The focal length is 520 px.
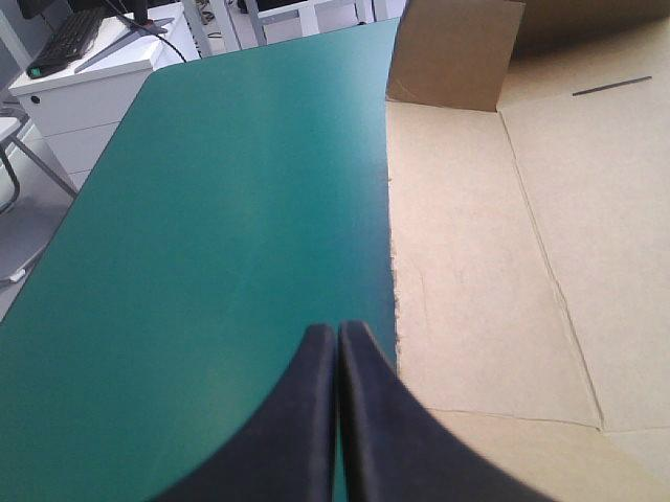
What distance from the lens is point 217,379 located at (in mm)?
312

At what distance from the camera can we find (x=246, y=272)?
1.232 feet

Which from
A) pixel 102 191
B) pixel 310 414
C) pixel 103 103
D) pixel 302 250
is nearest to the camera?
pixel 310 414

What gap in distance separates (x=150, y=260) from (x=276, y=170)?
134mm

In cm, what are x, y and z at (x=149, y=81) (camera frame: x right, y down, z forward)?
(-23.7, -18.9, 67.9)

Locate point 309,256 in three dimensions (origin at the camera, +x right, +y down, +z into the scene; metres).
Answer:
(-0.016, 0.023, 0.375)

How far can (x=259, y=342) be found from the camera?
32.6cm

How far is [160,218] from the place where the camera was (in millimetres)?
447

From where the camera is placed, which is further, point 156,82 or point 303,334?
point 156,82

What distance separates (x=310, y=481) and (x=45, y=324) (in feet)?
1.235

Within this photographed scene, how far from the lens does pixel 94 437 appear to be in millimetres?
299

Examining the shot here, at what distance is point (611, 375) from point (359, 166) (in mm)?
250

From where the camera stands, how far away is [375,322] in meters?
0.320

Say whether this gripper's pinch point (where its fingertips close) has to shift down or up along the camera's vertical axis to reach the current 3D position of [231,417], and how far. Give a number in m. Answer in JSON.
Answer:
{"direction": "down", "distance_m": 0.076}

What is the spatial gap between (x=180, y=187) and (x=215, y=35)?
5.691 ft

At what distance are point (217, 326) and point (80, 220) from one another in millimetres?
208

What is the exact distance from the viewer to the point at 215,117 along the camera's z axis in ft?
1.860

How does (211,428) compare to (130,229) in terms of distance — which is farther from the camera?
(130,229)

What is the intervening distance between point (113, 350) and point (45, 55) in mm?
1478

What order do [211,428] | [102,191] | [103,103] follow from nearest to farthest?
[211,428]
[102,191]
[103,103]

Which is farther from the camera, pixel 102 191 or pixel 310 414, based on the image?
pixel 102 191

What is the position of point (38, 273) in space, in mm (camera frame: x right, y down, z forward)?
(-237, 39, 424)

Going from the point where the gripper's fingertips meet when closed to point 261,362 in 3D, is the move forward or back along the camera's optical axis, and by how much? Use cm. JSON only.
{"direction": "forward", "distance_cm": 19.5}

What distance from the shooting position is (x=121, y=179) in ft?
1.663

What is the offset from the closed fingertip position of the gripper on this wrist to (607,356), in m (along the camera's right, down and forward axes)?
(0.142, 0.037, 0.152)

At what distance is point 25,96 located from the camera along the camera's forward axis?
4.768 feet

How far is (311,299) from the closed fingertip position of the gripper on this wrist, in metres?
0.225
